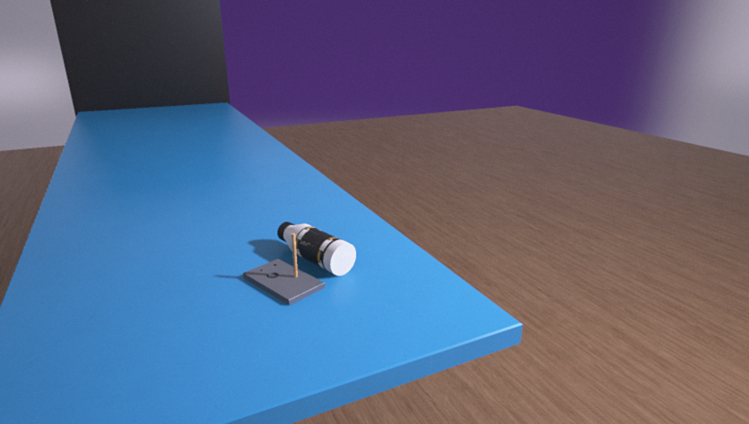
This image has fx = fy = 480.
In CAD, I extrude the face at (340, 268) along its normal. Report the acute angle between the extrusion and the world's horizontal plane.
roughly 0°
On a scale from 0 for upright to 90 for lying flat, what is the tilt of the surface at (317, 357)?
roughly 90°
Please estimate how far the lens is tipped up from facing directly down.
roughly 68°
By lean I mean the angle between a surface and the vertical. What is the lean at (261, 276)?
roughly 90°
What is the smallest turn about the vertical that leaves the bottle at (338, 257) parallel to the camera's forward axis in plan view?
roughly 45°
